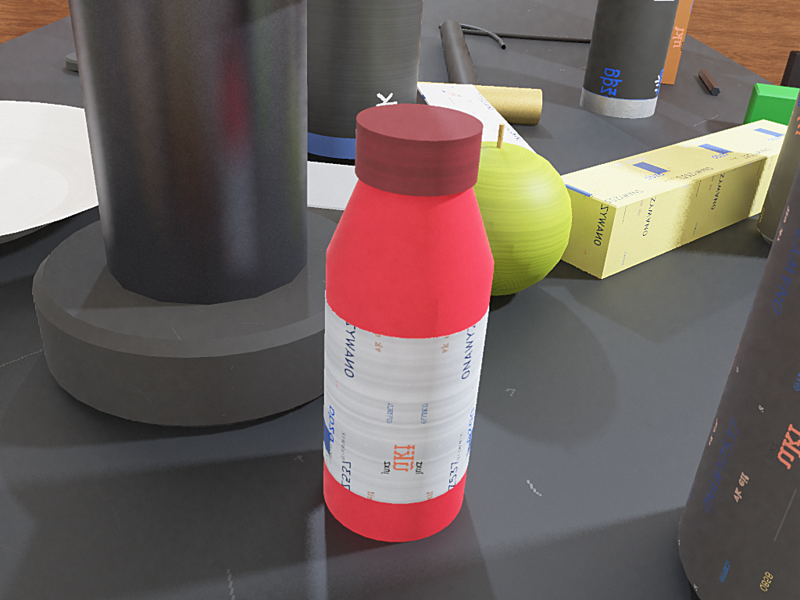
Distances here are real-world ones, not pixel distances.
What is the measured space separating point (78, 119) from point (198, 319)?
11.31 inches

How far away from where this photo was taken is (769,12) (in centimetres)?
380.9

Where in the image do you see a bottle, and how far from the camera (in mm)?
(405, 323), 179 mm

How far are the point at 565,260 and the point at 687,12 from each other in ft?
1.50

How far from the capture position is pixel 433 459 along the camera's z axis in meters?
0.20

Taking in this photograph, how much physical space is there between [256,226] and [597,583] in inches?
5.92

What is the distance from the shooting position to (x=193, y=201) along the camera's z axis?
0.24 meters

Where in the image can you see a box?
(668, 196)

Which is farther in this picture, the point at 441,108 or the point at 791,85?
the point at 791,85

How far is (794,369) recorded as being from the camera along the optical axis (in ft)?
0.52

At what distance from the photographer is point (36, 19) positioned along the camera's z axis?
3.97 m

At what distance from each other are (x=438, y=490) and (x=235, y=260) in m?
0.10

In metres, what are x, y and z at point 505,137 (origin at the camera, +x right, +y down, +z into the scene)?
(0.061, -0.094, 0.438)

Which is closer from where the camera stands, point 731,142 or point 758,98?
point 731,142

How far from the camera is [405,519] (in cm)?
21.1

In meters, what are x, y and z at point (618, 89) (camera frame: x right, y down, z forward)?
(0.179, -0.173, 0.619)

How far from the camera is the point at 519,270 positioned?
1.036 feet

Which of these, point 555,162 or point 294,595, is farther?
point 555,162

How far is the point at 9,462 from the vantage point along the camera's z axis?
0.23 meters
